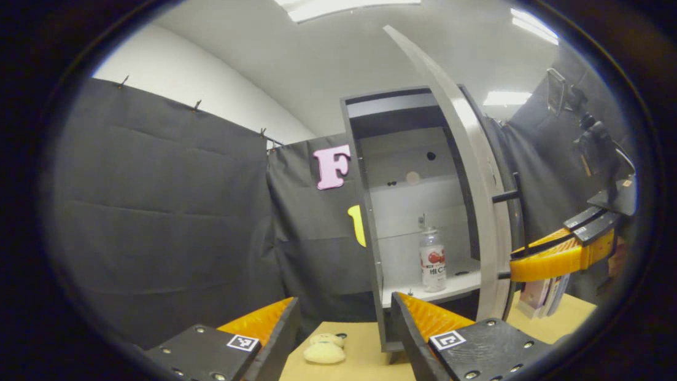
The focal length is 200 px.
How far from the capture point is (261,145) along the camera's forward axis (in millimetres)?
1359

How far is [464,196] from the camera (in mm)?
650

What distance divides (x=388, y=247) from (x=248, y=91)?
84.49 inches

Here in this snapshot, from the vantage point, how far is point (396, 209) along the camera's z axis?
2.358ft

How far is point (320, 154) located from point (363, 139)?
587 mm

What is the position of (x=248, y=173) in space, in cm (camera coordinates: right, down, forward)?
(-56.3, -12.1, 113.0)

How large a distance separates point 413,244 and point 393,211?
168 mm

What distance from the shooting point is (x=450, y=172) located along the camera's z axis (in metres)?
0.699

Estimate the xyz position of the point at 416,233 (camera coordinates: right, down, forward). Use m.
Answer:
(0.294, 0.184, 0.682)

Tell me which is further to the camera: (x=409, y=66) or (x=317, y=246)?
(x=409, y=66)

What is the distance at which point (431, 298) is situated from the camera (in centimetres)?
38.8

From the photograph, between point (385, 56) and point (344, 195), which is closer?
point (344, 195)

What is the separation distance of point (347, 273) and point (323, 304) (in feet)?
0.894

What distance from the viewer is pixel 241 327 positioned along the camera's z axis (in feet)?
0.255

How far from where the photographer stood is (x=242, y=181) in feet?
3.507

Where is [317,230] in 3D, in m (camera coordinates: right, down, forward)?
(-0.125, 0.265, 1.111)

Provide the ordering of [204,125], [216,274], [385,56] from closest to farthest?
1. [216,274]
2. [204,125]
3. [385,56]

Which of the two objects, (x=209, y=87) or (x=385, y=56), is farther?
(x=385, y=56)

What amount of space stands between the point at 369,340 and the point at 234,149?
1.377 metres

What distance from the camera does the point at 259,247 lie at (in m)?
0.996

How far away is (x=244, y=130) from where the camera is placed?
1.229 meters

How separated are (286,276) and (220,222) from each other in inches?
20.97

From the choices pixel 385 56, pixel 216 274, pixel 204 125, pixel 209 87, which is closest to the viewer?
pixel 216 274
